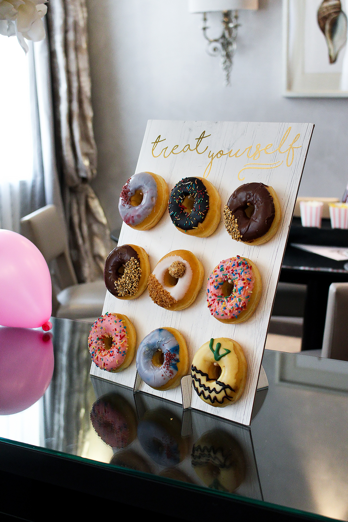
1. depth of the chocolate glazed donut with sprinkles at (x=195, y=206)
A) 97 cm B) 48 cm
A
2. Depth to the donut at (x=219, y=371), please.
A) 187 cm B) 95 cm
B
3. Is the chocolate donut with nut topping at (x=252, y=213) less than 200 cm away from where the picture was taken?
A) No B) Yes
B
